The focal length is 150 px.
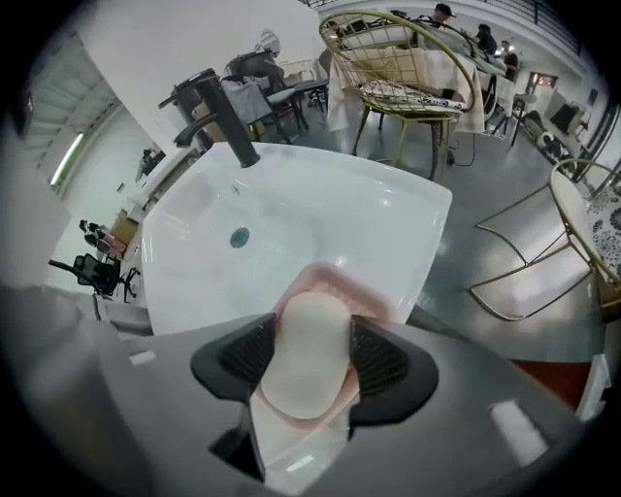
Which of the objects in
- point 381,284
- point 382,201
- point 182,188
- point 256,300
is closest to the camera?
point 381,284

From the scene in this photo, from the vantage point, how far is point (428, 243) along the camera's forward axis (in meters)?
0.126

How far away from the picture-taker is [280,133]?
1.044m

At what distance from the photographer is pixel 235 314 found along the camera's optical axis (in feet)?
0.890

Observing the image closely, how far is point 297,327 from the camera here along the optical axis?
92mm

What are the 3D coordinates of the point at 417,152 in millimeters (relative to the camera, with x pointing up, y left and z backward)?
(663, -742, -825)

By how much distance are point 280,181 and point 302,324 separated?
0.209 metres

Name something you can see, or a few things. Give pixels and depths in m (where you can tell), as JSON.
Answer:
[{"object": "pink soap dish", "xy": [335, 286]}, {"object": "drain", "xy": [239, 236], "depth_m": 0.350}, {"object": "black faucet", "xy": [218, 109]}, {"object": "white sink", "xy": [291, 218]}]

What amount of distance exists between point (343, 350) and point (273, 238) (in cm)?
26.9

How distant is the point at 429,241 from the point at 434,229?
0.016 metres

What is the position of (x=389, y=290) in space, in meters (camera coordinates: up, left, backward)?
(-0.042, -0.068, -0.122)

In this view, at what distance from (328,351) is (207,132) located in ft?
6.415

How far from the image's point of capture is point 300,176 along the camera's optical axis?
213 mm

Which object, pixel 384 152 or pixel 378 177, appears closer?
pixel 378 177

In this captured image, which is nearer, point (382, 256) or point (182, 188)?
point (382, 256)

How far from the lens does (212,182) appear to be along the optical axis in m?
0.374

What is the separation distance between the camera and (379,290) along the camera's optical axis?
125mm

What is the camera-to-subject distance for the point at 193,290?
1.040 feet
